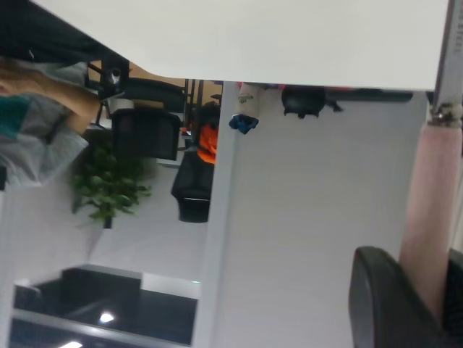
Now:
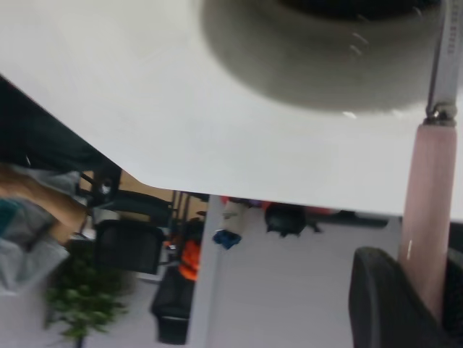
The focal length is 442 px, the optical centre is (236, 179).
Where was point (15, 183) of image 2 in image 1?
[23, 76]
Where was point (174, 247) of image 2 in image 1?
[191, 133]
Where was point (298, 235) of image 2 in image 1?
[316, 115]
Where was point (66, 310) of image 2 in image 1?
[93, 195]
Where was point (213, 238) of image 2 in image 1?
[230, 124]
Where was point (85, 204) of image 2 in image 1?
[97, 94]
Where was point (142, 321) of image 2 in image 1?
[166, 202]
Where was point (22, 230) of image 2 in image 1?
[39, 124]
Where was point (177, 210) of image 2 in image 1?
[191, 95]
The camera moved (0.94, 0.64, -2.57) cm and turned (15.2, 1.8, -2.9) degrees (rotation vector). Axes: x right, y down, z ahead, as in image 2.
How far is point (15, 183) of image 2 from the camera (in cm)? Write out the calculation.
Match in image 1: (23, 76)
Lens distortion: small
With the camera's turn undone = (23, 76) rotated by (-15.2, -1.8, 2.9) degrees = (15, 184)
Disparity in y = 184 - 183 = 1 px, too small to triangulate
Estimated depth ≈ 143.8 cm
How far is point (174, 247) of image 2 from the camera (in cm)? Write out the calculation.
Match in image 1: (191, 133)
Lens distortion: small
With the camera's turn undone = (191, 133) rotated by (-15.2, -1.8, 2.9) degrees = (176, 248)
Disparity in x = 176 - 174 = 2 px, too small to triangulate
Estimated depth ≈ 354.9 cm
